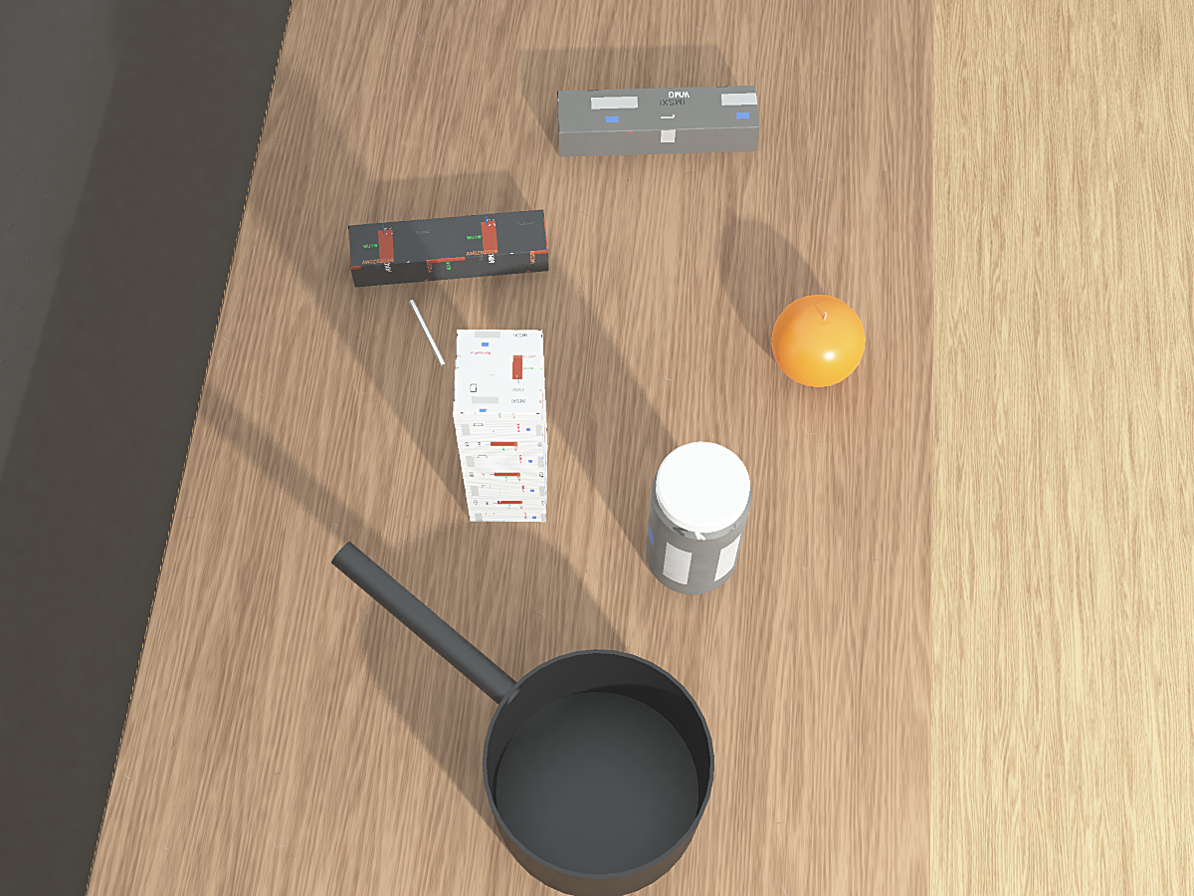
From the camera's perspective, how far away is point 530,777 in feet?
4.07

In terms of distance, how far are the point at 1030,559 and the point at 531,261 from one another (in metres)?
0.95

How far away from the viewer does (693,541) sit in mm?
1202

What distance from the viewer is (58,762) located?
1743 millimetres

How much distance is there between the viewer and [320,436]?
54.04 inches

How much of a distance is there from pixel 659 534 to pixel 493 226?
0.36 metres

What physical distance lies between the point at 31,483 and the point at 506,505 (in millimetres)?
575

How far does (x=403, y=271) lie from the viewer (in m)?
1.42

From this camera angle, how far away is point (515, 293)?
1437 mm

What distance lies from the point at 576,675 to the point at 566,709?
0.05 meters

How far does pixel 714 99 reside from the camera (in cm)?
148.7

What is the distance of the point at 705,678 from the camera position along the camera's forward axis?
128.1 cm

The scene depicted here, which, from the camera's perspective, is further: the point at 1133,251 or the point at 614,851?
the point at 1133,251

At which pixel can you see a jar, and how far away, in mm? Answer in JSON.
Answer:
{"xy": [697, 518], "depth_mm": 1184}

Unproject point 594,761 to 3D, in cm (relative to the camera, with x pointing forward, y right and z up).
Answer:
(124.7, -0.2, -24.7)

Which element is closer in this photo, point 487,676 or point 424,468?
point 487,676

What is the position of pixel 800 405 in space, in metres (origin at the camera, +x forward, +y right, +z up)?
(1.390, 0.179, 0.037)

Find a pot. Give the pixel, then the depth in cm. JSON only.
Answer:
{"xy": [576, 754], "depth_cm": 124.9}

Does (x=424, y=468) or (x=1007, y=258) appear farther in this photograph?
(x=1007, y=258)
